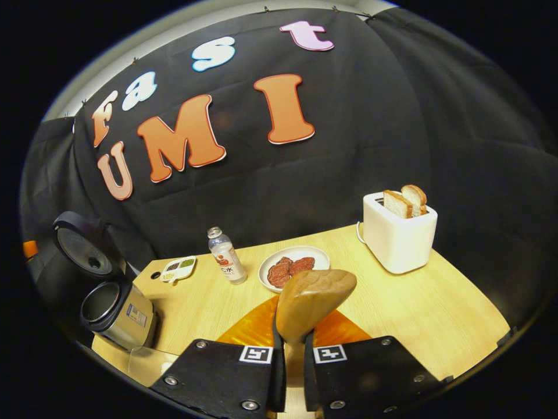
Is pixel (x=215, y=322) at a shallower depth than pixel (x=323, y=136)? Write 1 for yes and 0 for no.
1
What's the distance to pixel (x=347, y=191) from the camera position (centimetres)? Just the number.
64.9
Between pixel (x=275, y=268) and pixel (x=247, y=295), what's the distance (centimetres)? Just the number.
12.2
